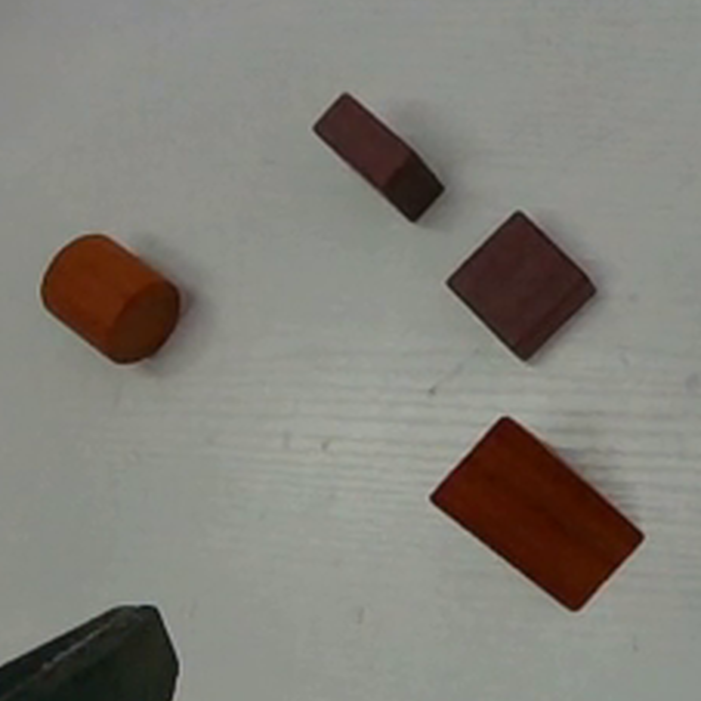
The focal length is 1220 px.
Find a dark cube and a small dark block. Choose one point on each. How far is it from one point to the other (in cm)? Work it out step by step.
Dark cube: at (520, 285), depth ≈ 33.7 cm
Small dark block: at (378, 152), depth ≈ 33.5 cm
Gap in the image plane ≈ 5.3 cm
Depth gap = 33.7 − 33.5 = 0.2 cm
Total distance = √(gap in the image plane² + depth gap²) = √(5.3² + 0.2²) = 5.3 cm
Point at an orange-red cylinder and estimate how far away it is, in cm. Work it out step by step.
Location: (109, 298)
Edge pixels: (55, 256), (168, 341)
Size in the image = √((168 − 55)² + (341 − 256)²) = 141 px
Real size ≈ 4.0 cm
Depth = focal length × real size ÷ size in the image = 1220 × 4.0 ÷ 141 = 34.6 cm
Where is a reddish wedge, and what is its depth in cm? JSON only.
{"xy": [535, 514], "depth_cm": 31.9}
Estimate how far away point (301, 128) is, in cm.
37.2
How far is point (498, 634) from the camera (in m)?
0.340
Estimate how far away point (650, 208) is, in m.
0.346
